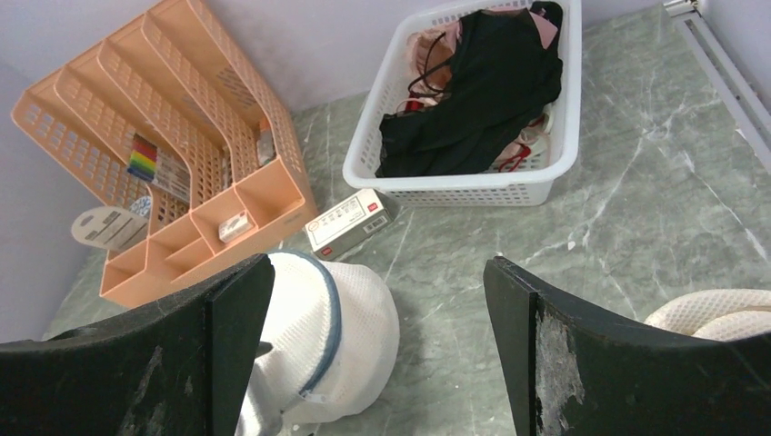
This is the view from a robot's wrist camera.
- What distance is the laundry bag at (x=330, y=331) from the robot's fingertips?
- 212mm
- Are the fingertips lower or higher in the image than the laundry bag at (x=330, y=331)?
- higher
